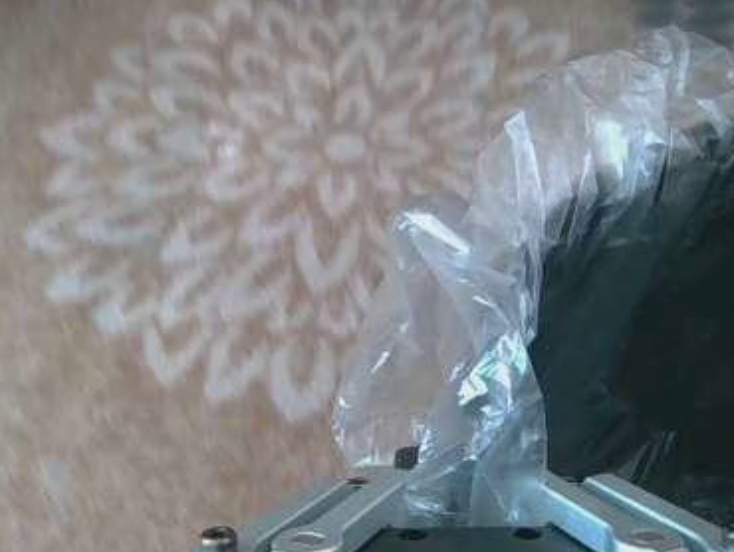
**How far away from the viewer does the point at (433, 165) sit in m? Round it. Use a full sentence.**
The camera sees the point at (433, 165) at a depth of 0.58 meters.

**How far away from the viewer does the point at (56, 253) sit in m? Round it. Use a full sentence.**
The camera sees the point at (56, 253) at a depth of 0.54 meters.

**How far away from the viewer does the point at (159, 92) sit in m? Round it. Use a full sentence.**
The camera sees the point at (159, 92) at a depth of 0.63 meters.

